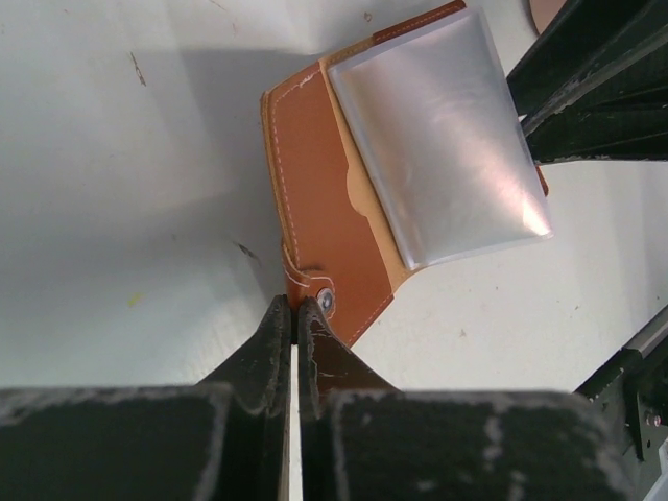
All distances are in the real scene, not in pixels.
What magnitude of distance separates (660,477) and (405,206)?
15.07 inches

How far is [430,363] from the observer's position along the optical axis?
0.753 ft

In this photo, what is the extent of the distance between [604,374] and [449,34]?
0.948ft

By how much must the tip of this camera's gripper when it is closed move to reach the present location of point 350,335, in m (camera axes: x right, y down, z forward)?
(0.019, 0.015, 0.031)

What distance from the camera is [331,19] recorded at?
0.185 metres

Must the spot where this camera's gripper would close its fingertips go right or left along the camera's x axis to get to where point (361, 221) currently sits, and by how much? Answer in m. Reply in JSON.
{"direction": "right", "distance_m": 0.024}

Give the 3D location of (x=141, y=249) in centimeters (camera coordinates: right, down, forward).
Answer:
(-6.4, 0.0, 14.3)

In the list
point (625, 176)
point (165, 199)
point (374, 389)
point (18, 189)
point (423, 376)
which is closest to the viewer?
point (374, 389)

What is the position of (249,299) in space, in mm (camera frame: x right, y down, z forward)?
(-32, 18, 168)

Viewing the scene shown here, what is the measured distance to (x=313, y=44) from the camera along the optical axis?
180mm

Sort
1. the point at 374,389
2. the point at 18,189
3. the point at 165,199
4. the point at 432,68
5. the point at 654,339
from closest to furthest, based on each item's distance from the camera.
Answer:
the point at 374,389 → the point at 18,189 → the point at 165,199 → the point at 432,68 → the point at 654,339

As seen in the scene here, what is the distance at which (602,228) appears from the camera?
0.331 meters

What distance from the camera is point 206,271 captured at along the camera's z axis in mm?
157

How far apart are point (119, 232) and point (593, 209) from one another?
30.8cm

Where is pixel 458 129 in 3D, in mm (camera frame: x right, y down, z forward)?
(48, -47, 179)

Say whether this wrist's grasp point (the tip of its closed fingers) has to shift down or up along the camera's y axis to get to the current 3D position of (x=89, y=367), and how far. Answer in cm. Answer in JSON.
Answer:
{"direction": "down", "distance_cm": 1.9}

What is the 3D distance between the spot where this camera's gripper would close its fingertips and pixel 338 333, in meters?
0.032

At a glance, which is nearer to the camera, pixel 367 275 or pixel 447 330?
pixel 367 275

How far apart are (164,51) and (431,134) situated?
10.3 cm

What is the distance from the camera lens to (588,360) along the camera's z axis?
32.7 cm

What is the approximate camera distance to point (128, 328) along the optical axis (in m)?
0.142

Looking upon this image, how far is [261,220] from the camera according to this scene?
6.67 inches

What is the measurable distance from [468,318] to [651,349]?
23.7 cm

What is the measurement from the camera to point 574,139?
0.582ft

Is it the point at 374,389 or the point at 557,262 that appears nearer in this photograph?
the point at 374,389

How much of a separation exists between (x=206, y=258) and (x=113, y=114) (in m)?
0.056

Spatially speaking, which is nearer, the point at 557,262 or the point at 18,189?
the point at 18,189
